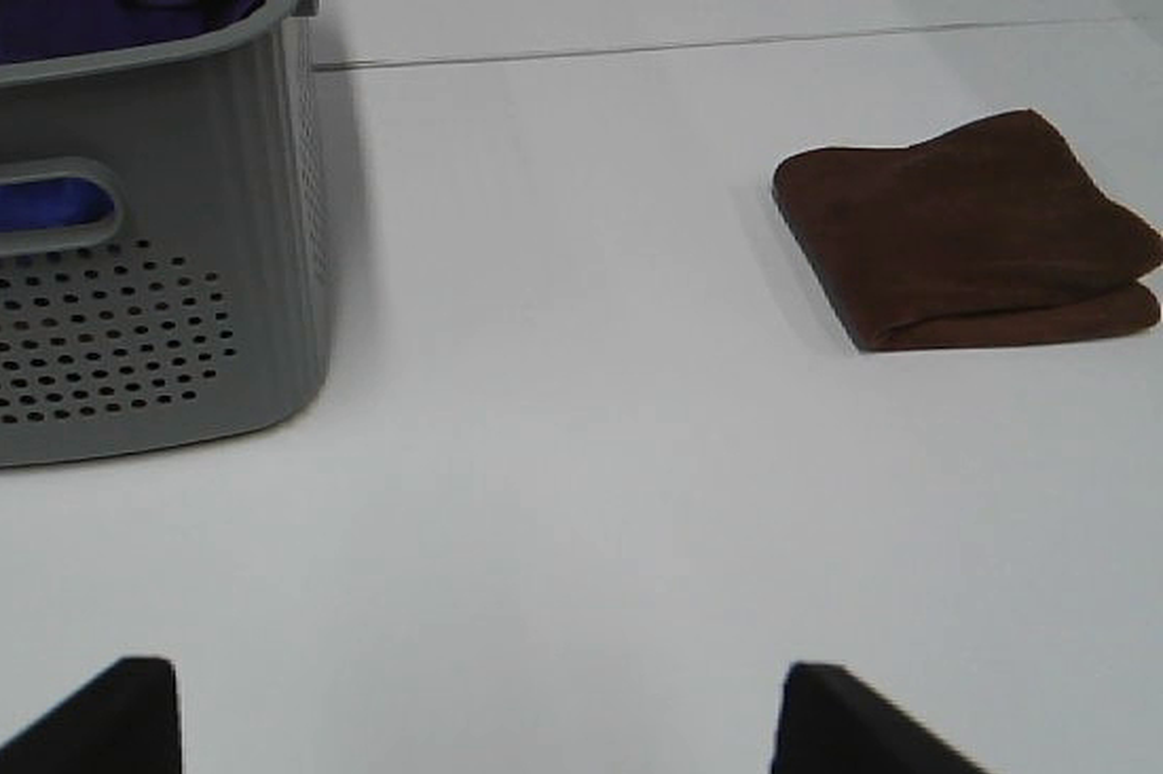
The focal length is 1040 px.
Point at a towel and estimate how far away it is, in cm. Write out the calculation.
Location: (973, 237)
Opposite edges: (816, 272), (1127, 211)
Span in pixels = √((1127 - 816)² + (272 - 211)²) = 317 px
Actual span ≈ 16.9 cm
Distance = focal length × actual span / span in pixels = 1040 × 16.9 / 317 = 55.4 cm
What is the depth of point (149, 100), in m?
0.330
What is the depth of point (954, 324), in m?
0.528
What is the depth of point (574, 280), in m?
0.552
